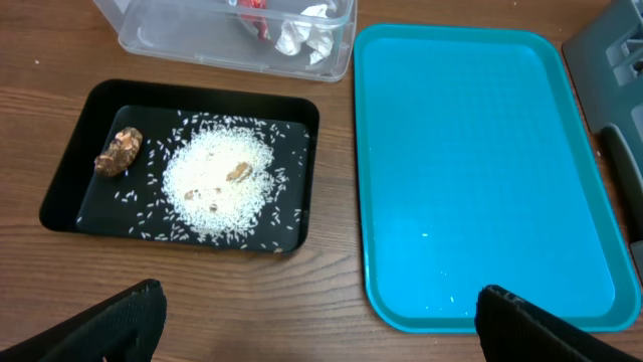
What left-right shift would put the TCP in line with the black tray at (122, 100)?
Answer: 9.8 inches left, approximately.
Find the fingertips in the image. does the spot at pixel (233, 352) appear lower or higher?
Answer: The spot at pixel (233, 352) is lower in the image.
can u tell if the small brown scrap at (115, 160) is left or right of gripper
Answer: I'm going with left.
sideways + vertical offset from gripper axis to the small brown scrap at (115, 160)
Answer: Shift 9.0 inches left and 2.5 inches down.
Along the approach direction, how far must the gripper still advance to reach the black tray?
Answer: 13.1 inches ahead.
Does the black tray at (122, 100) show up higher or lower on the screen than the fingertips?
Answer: In the frame, the black tray at (122, 100) appears higher than the fingertips.
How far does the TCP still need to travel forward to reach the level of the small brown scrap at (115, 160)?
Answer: Still 10.2 inches.
